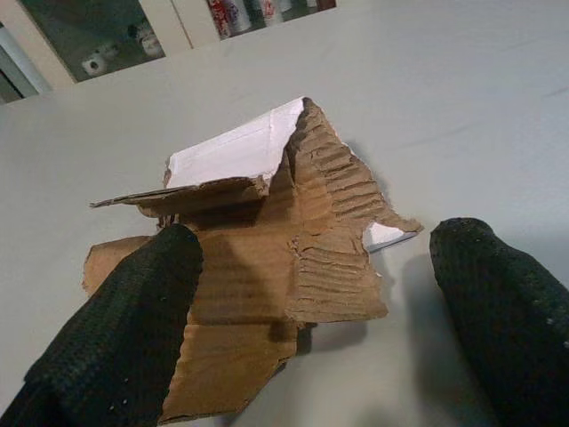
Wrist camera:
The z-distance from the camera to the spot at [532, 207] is 12cm.
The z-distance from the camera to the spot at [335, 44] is 28cm.
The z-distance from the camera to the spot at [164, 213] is 13cm.
